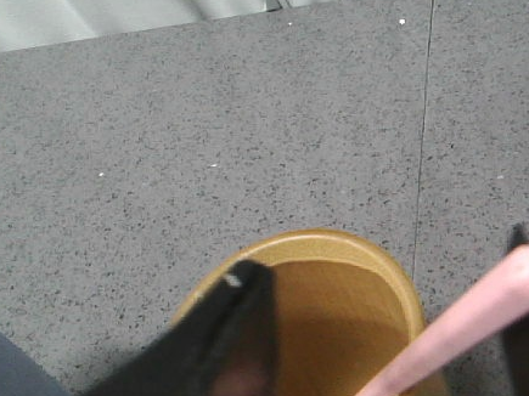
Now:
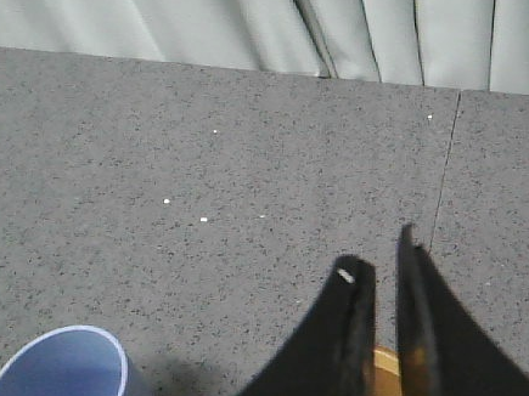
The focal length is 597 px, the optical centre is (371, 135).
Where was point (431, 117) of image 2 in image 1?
[403, 19]
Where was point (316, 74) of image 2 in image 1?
[265, 8]
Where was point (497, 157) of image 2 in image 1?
[489, 40]
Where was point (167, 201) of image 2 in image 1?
[101, 174]
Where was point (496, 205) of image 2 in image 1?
[496, 90]
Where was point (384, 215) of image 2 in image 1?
[361, 131]
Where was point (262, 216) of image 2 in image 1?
[213, 165]
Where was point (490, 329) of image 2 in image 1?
[513, 228]
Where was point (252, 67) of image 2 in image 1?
[192, 19]
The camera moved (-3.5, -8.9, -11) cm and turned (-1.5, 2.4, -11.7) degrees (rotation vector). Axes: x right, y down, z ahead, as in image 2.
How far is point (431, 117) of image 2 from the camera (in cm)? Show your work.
Match in image 1: (403, 19)
Lens distortion: small
Without the rotation = (403, 19) rotated by (1.5, -2.4, 11.7) degrees = (403, 9)
Parallax in y = 9 - 117 = -108 px
Pixels from centre = 9 - 135 = -126 px
Depth = (focal length × move down - pixels from centre × move ahead) / parallax = (597 × (-8.9) - (-126) × (-11)) / (-108) = (-5313.3 - 1386) / (-108) = -6699.3 / (-108) = 62.0 cm
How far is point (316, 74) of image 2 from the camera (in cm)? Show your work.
Match in image 1: (265, 8)
Lens distortion: small
Without the rotation = (265, 8) rotated by (1.5, -2.4, 11.7) degrees = (268, -31)
Parallax in y = -31 - 74 = -105 px
Pixels from centre = -31 - 135 = -166 px
Depth = (focal length × move down - pixels from centre × move ahead) / parallax = (597 × (-8.9) - (-166) × (-11)) / (-105) = (-5313.3 - 1826) / (-105) = -7139.3 / (-105) = 68.0 cm
